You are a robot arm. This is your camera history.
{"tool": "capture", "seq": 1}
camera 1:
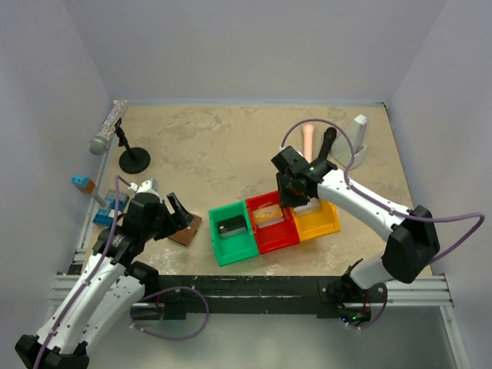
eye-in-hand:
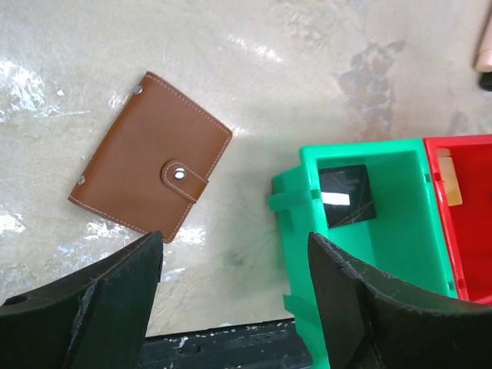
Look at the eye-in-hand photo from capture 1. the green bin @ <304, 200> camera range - 22.3 centimeters
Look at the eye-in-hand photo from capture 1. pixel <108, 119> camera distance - 21.1 centimeters
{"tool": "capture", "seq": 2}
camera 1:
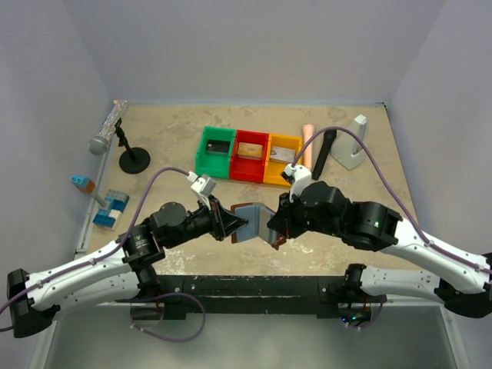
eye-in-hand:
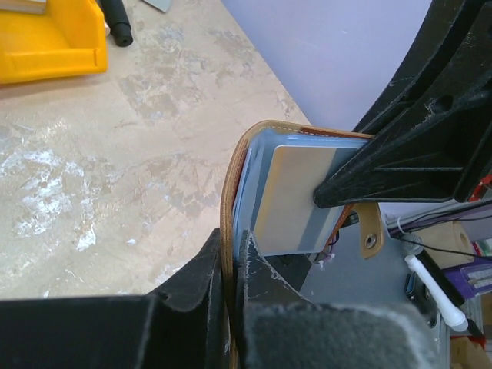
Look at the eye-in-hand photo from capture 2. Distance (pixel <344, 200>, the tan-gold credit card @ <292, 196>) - 3.2 centimeters
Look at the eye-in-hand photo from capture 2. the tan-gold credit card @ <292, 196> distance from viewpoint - 17.3 centimeters
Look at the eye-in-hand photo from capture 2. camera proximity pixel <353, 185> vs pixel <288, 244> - Pixel <353, 185>
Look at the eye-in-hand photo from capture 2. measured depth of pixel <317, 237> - 20.2 centimeters
